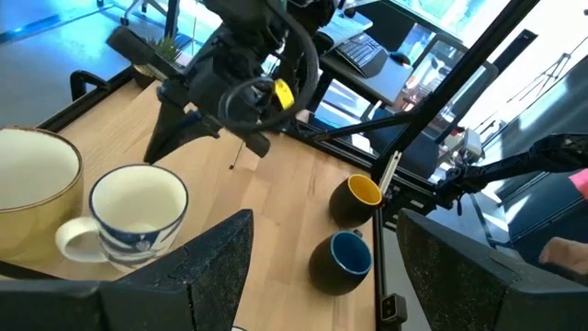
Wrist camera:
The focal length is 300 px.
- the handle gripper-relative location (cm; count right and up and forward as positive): (-22.9, -10.2, 16.5)
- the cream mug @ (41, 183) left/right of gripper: left
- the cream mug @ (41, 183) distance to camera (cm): 24.4
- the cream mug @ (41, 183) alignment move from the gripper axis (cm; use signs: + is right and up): (-22.3, -3.9)
